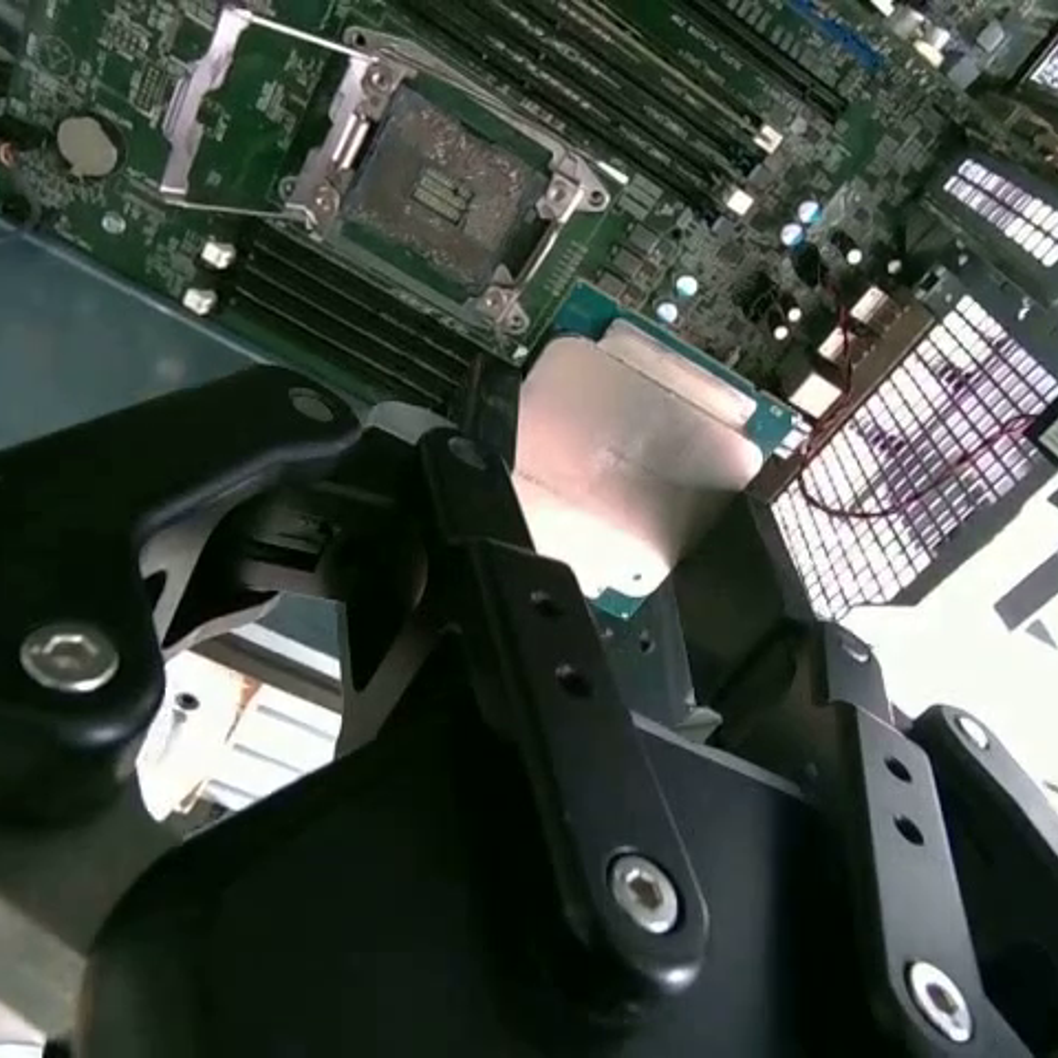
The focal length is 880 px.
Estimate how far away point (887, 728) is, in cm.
9.9
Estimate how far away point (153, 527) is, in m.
0.078
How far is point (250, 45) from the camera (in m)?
0.286
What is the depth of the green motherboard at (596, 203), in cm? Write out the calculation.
Actual span ≈ 31.6 cm
Edge pixels: (34, 203), (904, 203)
Span in the image = 904 − 34 = 870 px
Depth = focal length × actual span / span in the image = 880 × 31.6 / 870 = 32.0 cm
